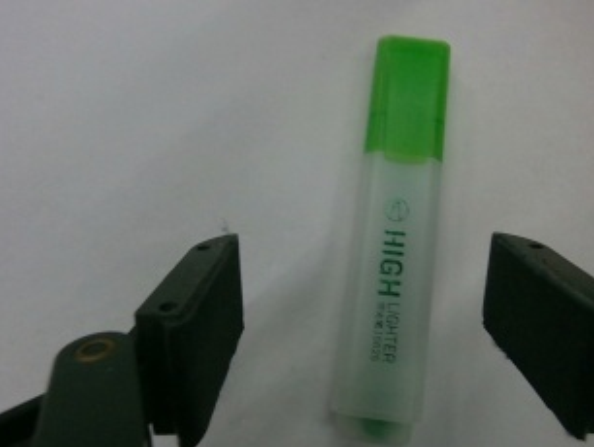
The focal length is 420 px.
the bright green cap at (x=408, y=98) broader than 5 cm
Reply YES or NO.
NO.
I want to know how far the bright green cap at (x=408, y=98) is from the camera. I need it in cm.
13.1 cm.
